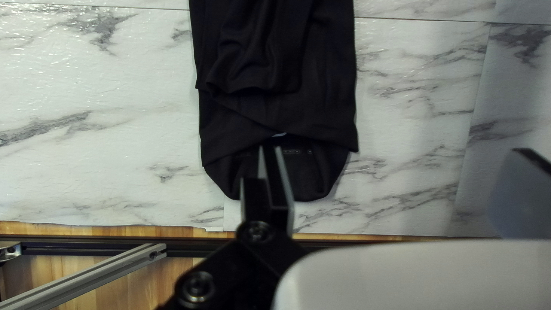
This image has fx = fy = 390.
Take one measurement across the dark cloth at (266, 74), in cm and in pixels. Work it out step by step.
Actual size: about 18.6 cm
Opposite edges: (197, 78), (355, 71)
Apparent size = sqrt((355 - 197)^2 + (78 - 71)^2) = 158 px
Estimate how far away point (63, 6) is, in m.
0.448
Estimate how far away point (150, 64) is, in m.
0.467
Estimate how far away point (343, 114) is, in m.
0.466
